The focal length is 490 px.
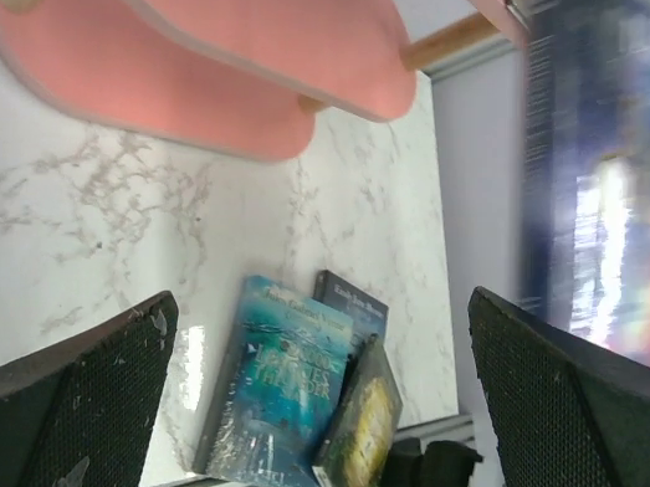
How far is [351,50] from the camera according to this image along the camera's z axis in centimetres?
47.8

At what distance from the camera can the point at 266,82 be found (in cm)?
62.0

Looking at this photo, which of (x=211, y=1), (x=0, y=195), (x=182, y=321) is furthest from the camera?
(x=182, y=321)

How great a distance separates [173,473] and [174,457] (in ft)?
0.049

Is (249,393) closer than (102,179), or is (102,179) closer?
(102,179)

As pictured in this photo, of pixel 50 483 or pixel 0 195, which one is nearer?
pixel 50 483

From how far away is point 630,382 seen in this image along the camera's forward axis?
0.081m

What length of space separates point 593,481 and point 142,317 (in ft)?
0.341

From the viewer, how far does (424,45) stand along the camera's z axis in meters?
0.539

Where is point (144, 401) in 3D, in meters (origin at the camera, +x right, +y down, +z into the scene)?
(-0.046, 0.041, 0.125)

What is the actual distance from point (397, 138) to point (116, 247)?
1.937 feet

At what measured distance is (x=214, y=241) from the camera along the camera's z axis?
22.03 inches

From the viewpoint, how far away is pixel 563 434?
0.091 metres

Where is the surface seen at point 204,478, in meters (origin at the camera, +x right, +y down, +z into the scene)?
(-0.124, 0.243, 0.502)

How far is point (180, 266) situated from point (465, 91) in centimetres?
77.2

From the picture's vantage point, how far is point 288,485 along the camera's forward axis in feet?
1.738

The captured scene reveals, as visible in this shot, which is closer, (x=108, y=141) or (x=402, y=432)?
(x=108, y=141)

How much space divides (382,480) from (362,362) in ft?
0.585

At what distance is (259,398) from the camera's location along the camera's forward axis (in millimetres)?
530

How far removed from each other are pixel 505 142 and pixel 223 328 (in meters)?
0.698

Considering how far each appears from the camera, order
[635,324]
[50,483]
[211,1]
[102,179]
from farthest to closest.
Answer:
[102,179] > [211,1] > [635,324] > [50,483]

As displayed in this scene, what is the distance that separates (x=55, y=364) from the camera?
0.092 m

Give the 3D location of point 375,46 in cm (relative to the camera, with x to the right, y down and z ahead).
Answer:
(5.4, -21.0, 51.5)
